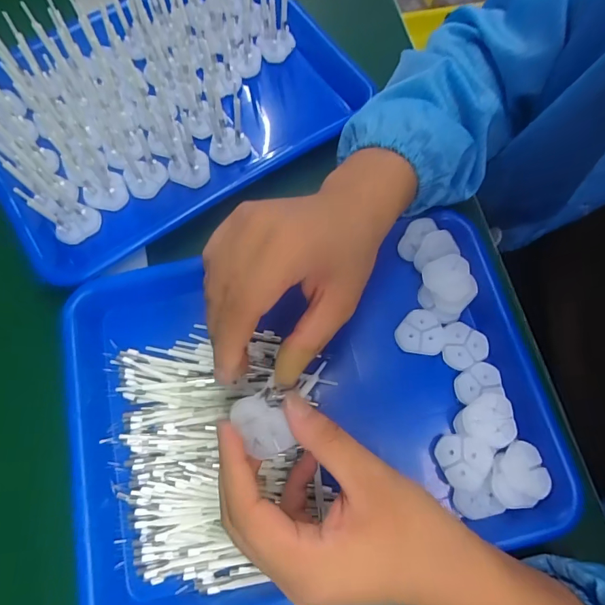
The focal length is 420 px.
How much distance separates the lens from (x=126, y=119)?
1.274 ft

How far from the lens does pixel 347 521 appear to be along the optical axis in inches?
8.07

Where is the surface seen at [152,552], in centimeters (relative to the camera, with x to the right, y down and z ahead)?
(-10.0, 16.7, 27.7)

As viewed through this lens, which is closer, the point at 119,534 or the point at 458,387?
the point at 119,534

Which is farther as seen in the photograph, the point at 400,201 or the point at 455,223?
the point at 455,223

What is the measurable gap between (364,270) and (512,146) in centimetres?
17.8

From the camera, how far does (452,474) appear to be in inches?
11.63

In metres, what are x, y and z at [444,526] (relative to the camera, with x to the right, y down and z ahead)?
(0.074, 0.117, 0.220)

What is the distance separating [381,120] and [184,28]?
24.1 centimetres

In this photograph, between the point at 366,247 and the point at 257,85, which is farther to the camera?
the point at 257,85

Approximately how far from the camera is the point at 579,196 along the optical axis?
28.2 centimetres

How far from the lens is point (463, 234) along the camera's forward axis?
1.133ft

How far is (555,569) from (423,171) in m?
0.270

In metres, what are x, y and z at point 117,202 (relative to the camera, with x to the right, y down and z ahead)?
(-0.161, -0.087, 0.367)

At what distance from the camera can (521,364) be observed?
33.6cm

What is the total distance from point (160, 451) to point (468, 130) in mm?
323

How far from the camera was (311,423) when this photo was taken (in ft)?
0.716

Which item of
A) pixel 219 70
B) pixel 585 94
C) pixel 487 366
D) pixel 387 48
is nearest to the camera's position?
pixel 585 94

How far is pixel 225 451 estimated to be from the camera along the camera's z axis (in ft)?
0.733

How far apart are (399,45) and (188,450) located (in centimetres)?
47.8

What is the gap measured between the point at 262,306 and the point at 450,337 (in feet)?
0.576

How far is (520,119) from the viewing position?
1.144 ft

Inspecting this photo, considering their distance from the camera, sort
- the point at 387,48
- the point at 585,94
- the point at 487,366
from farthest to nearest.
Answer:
the point at 387,48 → the point at 487,366 → the point at 585,94
